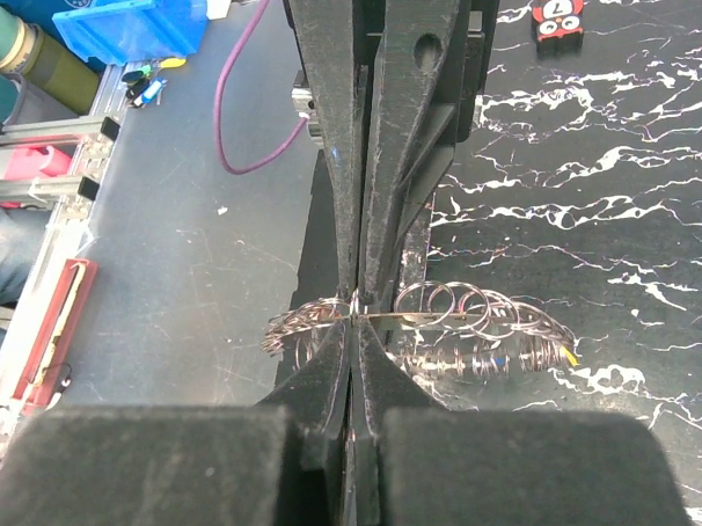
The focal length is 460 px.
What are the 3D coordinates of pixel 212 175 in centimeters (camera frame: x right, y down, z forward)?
(-19.4, -12.2, 64.0)

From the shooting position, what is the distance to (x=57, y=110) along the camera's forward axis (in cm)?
196.8

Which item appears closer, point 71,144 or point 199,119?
point 199,119

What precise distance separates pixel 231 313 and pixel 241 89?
0.341 metres

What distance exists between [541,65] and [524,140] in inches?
3.91

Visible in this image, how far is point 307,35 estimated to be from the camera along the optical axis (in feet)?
0.433

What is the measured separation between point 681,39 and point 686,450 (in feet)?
1.333

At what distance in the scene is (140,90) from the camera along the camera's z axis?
2.466 feet

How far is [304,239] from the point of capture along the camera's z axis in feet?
1.803

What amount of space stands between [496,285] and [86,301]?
1.830 feet

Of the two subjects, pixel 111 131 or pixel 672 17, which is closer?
pixel 672 17

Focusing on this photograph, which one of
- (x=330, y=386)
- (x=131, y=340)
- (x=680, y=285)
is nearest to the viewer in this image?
(x=330, y=386)

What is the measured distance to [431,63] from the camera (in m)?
0.130

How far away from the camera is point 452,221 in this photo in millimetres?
490

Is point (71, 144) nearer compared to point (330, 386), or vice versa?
point (330, 386)

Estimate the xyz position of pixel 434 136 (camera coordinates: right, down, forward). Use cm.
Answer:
(2.9, -4.4, 15.9)

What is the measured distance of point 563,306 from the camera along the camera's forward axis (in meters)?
0.423

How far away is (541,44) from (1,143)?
911 mm

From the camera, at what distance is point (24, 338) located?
0.656 meters

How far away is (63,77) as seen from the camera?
196.6cm

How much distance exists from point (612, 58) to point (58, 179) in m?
0.790

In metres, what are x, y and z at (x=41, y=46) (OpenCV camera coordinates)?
(-1.272, -0.886, 1.875)

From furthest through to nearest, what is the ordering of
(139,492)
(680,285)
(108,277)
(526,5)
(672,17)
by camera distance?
(108,277)
(526,5)
(672,17)
(680,285)
(139,492)
